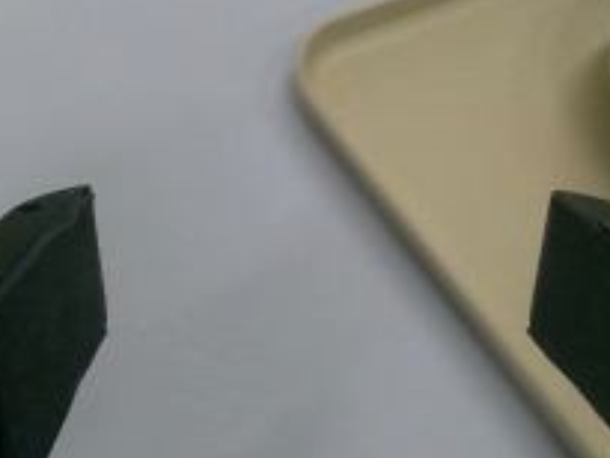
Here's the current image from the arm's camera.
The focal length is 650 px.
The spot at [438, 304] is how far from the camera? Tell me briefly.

8.3 inches.

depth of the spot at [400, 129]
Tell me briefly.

9.8 inches from the camera.

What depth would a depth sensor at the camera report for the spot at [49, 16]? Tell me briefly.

The depth is 10.0 inches.

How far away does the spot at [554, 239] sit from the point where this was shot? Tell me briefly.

Somewhere near 4.1 inches.

